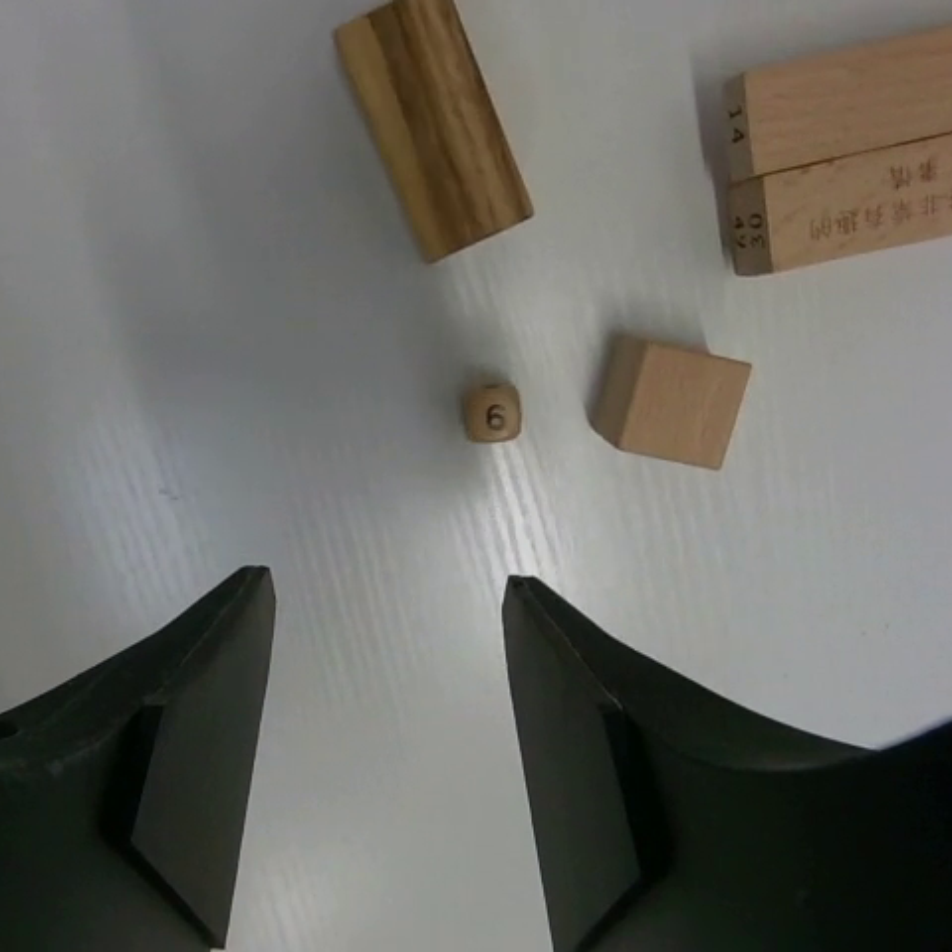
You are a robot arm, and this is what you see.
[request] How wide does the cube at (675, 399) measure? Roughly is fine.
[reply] 4 cm or so.
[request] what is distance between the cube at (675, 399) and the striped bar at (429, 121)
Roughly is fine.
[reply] approx 10 cm
